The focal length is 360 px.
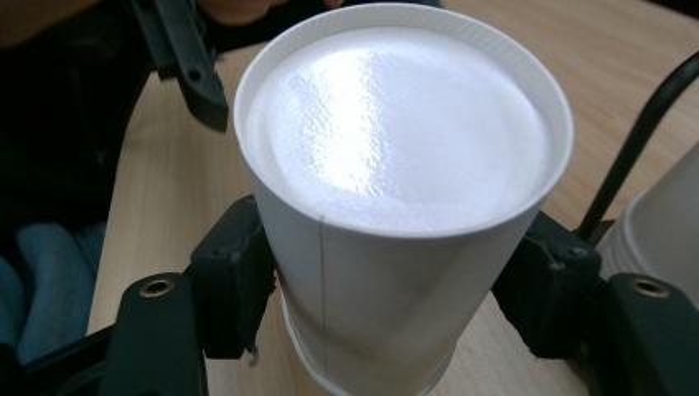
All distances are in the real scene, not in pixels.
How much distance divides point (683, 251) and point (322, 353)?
0.137m

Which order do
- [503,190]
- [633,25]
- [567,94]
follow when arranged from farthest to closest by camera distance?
[633,25]
[567,94]
[503,190]

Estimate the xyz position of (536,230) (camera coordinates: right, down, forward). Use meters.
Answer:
(0.040, 0.007, 0.076)

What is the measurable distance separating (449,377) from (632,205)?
11.7 centimetres

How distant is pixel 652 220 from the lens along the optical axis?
14.2 cm

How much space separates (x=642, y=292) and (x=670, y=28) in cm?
45.8

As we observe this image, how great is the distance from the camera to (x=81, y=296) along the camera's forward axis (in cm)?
24.1

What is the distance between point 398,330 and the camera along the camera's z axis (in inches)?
2.77

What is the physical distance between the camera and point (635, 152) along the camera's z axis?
0.419ft

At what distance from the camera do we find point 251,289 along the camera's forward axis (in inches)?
2.96

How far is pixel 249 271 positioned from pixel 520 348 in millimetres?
165

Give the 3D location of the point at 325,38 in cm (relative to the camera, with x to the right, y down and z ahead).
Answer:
(-0.5, -3.3, 7.3)

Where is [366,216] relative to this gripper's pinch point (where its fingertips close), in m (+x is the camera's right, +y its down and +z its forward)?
(-0.006, -0.005, -0.057)

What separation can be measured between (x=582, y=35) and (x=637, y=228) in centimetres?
32.5

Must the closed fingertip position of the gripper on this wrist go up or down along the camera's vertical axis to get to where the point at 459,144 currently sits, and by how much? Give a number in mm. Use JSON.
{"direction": "up", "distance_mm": 18}

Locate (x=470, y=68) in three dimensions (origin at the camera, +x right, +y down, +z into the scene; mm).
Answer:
(24, -25, 69)

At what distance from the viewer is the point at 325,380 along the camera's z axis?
0.101 m

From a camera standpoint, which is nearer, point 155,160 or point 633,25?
point 155,160

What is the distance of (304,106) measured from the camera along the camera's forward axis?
0.212 feet

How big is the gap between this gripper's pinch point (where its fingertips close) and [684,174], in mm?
116

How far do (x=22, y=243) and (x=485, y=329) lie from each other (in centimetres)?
31.4

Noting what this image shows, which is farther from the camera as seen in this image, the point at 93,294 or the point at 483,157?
the point at 93,294

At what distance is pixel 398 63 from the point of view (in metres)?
0.069

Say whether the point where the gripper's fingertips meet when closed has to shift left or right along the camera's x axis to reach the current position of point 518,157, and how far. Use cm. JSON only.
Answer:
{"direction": "right", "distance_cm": 2.0}

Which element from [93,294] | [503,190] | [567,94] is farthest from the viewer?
[567,94]

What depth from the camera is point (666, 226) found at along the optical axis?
0.444 feet

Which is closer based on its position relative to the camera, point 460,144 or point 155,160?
point 460,144
